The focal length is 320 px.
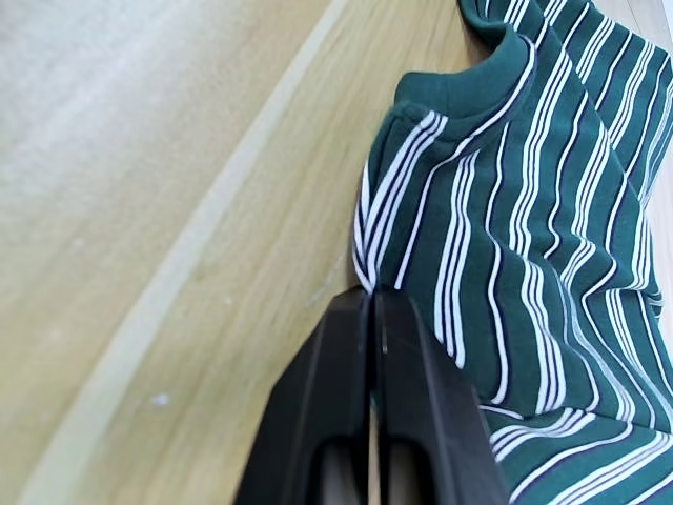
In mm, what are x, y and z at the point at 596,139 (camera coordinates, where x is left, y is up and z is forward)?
(-144, 74, 181)

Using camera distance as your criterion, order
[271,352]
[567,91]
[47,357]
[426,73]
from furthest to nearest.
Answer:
[567,91] → [426,73] → [271,352] → [47,357]

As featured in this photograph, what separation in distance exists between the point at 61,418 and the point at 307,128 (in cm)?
9.6

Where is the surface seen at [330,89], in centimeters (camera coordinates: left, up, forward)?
(0.4, 6.2, 11.0)

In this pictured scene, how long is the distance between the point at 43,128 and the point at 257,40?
65 mm

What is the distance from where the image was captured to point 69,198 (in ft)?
0.218

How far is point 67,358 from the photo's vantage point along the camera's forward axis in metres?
0.063

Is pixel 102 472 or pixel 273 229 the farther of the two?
pixel 273 229

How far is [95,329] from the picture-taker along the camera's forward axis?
0.066 metres

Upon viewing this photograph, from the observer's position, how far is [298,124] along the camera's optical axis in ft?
0.335

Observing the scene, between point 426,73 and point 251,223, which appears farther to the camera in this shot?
point 426,73

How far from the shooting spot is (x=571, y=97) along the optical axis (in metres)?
0.179

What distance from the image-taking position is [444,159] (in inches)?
4.85

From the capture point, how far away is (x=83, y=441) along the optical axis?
0.207 feet

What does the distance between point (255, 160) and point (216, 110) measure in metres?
0.016

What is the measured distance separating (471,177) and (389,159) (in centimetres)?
4.2

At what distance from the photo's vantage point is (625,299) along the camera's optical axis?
0.171m

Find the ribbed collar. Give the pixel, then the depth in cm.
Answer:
(464, 89), 13.3 cm
